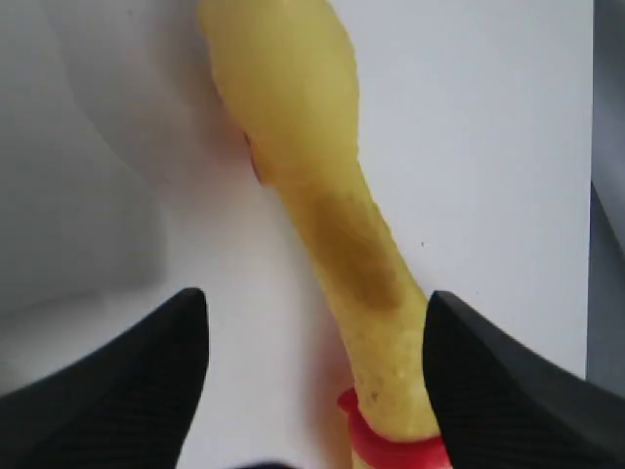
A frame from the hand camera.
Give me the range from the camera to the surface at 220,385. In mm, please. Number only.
162
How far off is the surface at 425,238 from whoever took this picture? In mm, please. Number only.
240
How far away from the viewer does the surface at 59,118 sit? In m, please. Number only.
0.134
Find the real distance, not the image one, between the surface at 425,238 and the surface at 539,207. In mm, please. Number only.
129
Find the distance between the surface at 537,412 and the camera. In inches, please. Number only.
2.6
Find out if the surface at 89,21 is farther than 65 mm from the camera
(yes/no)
yes
